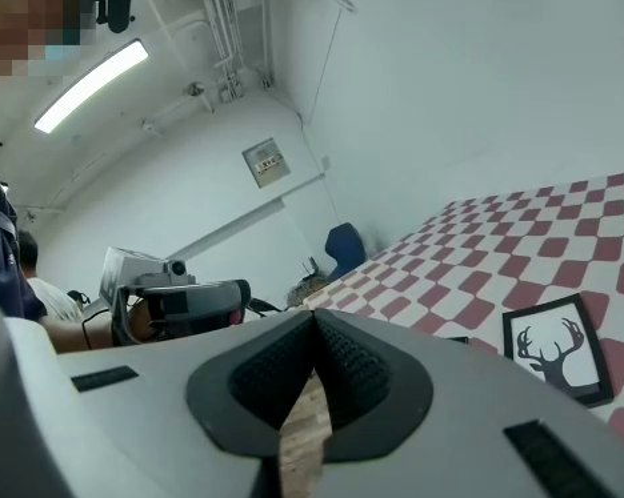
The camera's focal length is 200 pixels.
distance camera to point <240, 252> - 253.8 centimeters.
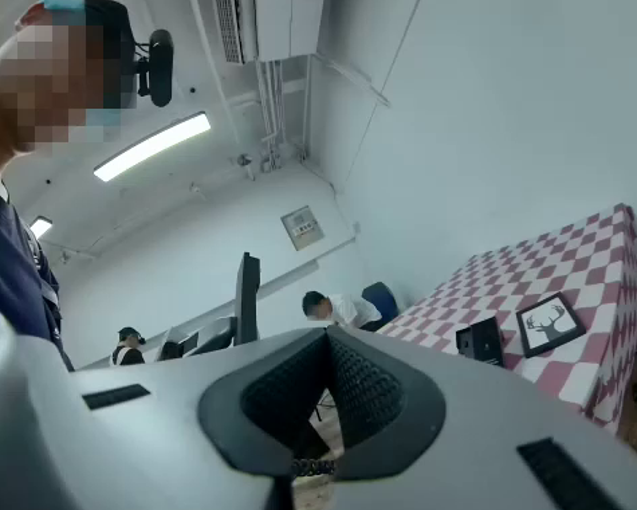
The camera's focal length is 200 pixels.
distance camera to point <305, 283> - 279.3 centimeters.
